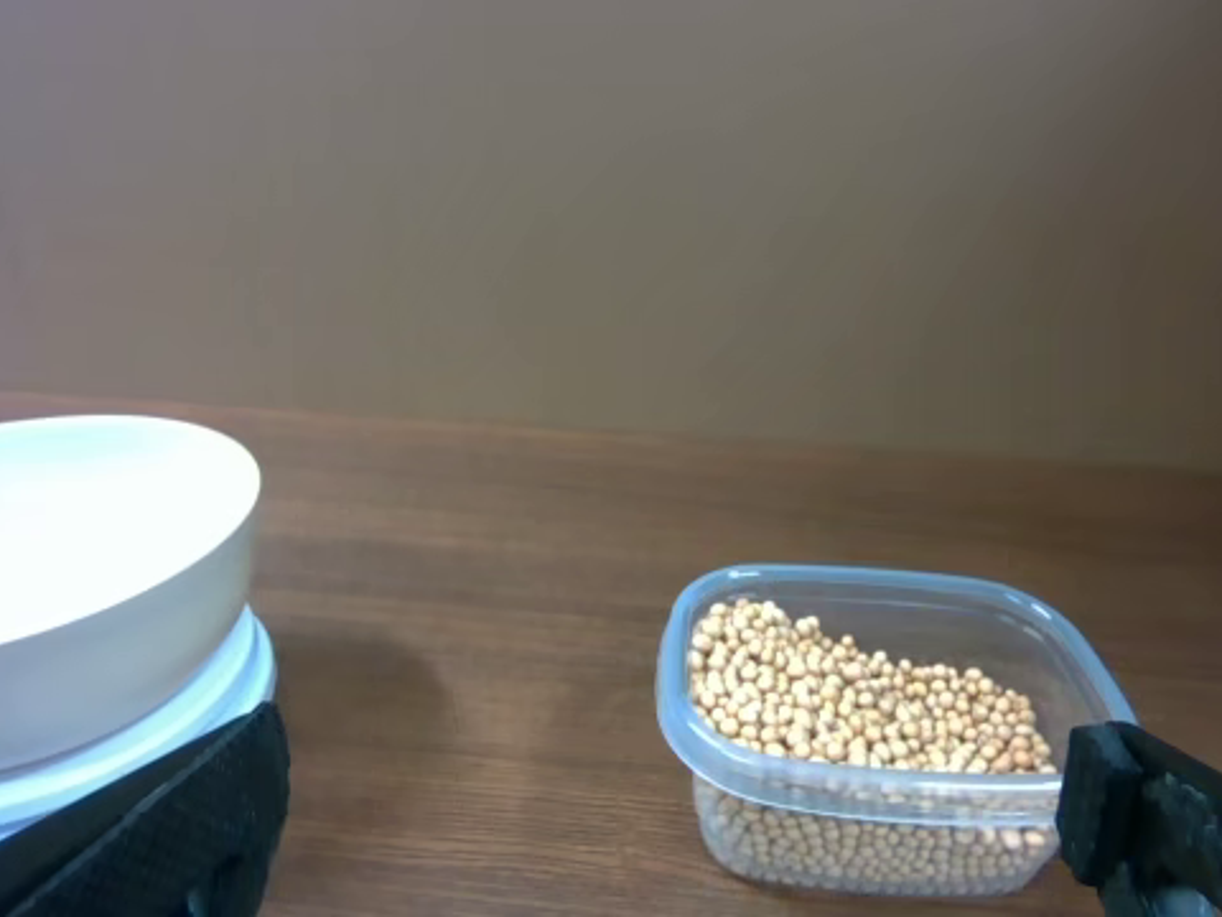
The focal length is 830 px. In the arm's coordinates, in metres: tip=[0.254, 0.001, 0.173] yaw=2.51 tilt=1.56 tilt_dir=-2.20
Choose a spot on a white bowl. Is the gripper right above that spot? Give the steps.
White bowl: pixel (67, 520)
Where the gripper would land: below the picture
Gap right in the picture ≈ -0.263 m
Gap up in the picture ≈ 0.235 m
Picture right, in the arm's axes = (cos(yaw), sin(yaw)) = (cos(2.51), sin(2.51)) = (-0.807, 0.590)
Picture up, in the arm's axes = (-sin(yaw), cos(yaw)) = (-0.590, -0.807)
Move = gap right * picture right + gap up * picture up = -0.263 * (-0.807, 0.590) + 0.235 * (-0.590, -0.807) = (0.074, -0.345) m
Target = tip + move = (0.254, 0.001) + (0.074, -0.345) = (0.328, -0.344) m
Length of the move = sqrt(0.074^2 + (-0.345)^2) = 0.353 m
Lined up (within 0.02 m)? 0.353 >= 0.02, so no
